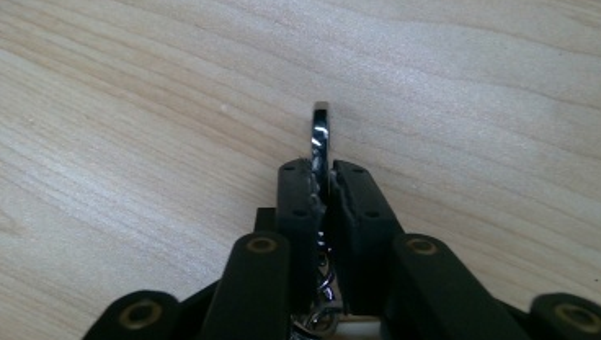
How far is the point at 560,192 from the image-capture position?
114 millimetres

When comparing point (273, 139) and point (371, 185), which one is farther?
point (273, 139)

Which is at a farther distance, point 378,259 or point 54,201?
point 54,201

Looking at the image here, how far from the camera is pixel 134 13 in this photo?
10.9 cm

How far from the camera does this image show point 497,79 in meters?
0.113

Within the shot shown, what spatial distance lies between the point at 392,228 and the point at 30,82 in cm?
11.5

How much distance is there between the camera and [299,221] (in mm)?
77

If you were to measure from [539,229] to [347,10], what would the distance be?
9.2 cm

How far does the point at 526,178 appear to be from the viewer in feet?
0.372

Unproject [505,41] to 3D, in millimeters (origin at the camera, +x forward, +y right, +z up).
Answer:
(113, 64, 40)

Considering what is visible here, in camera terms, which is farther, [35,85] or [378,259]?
[35,85]

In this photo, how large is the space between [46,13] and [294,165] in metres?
0.090

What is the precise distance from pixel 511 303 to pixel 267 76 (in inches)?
4.14

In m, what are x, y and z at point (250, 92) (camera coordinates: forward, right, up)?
(0.110, -0.015, 0.024)

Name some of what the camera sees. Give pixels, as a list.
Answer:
- silver plate [345, 335]
- thin shiny metal ring [320, 133]

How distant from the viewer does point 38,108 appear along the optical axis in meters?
0.107

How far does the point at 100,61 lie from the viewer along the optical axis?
108mm

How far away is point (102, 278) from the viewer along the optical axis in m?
0.107
